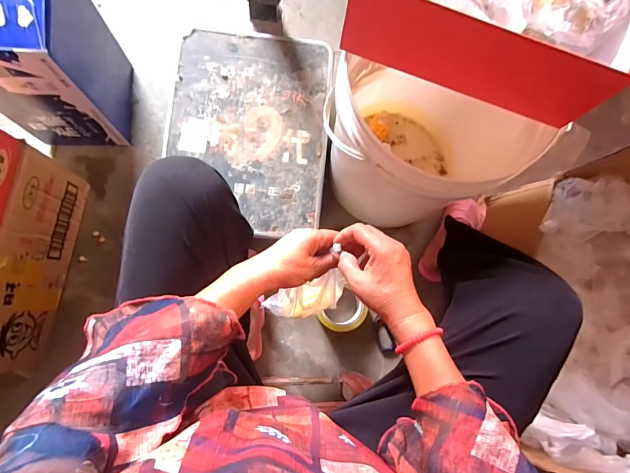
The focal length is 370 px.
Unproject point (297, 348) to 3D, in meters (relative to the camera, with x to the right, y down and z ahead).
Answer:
(-0.036, 0.238, 0.771)

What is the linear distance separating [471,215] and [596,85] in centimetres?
41.5

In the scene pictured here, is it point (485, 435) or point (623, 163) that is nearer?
point (485, 435)

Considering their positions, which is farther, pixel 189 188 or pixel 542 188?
pixel 542 188

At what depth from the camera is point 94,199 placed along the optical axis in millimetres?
787

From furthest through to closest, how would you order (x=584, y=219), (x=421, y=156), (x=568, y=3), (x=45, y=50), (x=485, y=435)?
(x=421, y=156)
(x=584, y=219)
(x=45, y=50)
(x=568, y=3)
(x=485, y=435)

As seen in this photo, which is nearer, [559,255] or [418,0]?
[418,0]

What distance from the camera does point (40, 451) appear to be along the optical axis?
23.9cm

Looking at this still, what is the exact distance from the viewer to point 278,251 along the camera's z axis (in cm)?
41.8

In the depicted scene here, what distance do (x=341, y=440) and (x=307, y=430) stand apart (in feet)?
0.114

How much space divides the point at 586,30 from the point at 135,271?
534mm

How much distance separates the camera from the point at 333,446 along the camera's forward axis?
33.6cm

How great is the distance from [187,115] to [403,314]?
1.905 ft

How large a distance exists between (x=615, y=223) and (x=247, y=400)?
600mm

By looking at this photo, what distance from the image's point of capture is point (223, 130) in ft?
2.422

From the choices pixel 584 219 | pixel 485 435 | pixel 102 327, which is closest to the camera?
pixel 485 435

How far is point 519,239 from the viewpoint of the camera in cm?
68.1

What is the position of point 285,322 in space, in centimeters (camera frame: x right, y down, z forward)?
(-6.3, 18.4, 77.7)

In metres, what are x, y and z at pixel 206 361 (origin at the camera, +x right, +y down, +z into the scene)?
(-0.104, 0.120, 0.348)

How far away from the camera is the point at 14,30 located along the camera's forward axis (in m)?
0.512

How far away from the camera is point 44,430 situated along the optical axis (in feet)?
0.829

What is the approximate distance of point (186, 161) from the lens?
1.349 ft

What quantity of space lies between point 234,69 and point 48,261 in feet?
1.675
